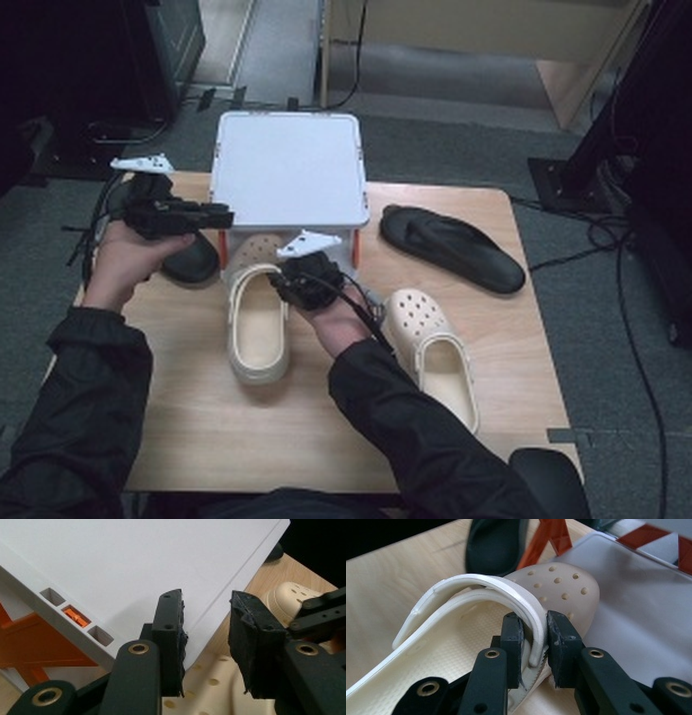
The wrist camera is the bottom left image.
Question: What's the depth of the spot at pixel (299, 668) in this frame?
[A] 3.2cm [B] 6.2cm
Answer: [B] 6.2cm

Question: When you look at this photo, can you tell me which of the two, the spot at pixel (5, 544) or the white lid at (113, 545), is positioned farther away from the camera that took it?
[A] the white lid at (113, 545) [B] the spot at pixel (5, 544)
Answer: [A] the white lid at (113, 545)

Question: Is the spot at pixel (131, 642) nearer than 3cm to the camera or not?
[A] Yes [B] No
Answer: [B] No

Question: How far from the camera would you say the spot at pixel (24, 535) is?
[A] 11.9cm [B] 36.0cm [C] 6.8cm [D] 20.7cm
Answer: [A] 11.9cm

